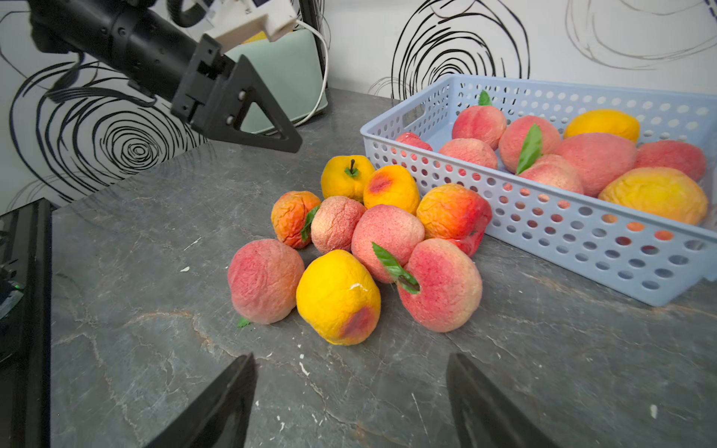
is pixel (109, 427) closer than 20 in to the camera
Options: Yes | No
Yes
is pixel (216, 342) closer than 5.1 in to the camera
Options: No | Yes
No
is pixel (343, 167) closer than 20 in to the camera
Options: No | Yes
Yes
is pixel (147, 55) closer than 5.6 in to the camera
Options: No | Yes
No
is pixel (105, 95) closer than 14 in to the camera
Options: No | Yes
No
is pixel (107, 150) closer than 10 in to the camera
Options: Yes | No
No
